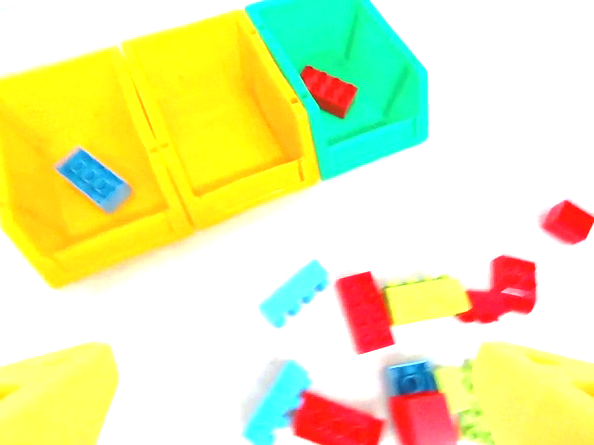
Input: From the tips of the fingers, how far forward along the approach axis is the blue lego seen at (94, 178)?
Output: roughly 247 millimeters
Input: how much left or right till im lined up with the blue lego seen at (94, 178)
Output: 180 millimeters to the left
